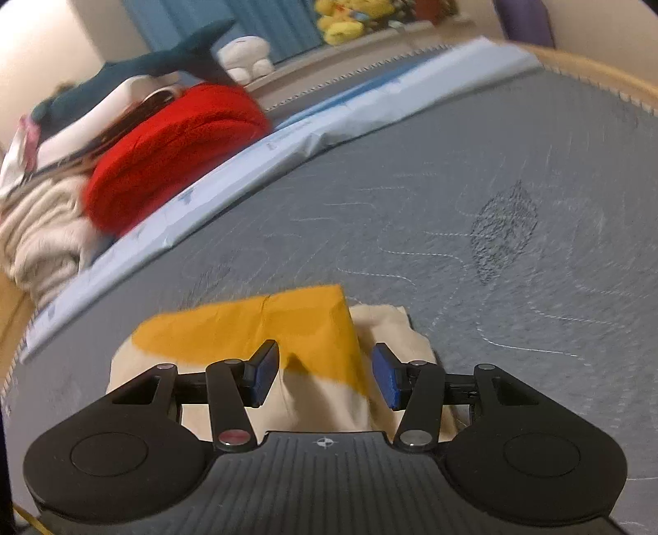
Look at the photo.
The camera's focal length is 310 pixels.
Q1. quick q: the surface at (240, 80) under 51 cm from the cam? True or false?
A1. False.

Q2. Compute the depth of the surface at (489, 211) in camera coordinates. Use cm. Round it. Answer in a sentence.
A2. The camera sees the surface at (489, 211) at a depth of 32 cm.

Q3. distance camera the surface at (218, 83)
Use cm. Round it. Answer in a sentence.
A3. Looking through the camera, the surface at (218, 83) is about 78 cm away.

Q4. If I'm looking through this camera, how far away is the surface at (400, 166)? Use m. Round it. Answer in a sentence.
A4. The camera is separated from the surface at (400, 166) by 0.45 m.

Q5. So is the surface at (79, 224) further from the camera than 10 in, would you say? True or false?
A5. True.

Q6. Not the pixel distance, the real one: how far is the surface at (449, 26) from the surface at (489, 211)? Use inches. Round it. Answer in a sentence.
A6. The surface at (489, 211) lies at a distance from the surface at (449, 26) of about 47 in.

